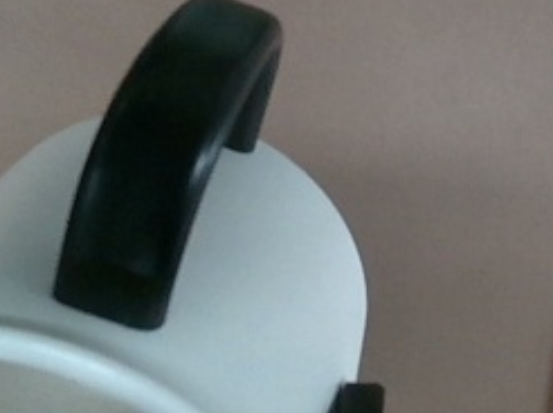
### What is the maximum extent of the black handle, in meters? Roughly is fine.
about 0.05 m

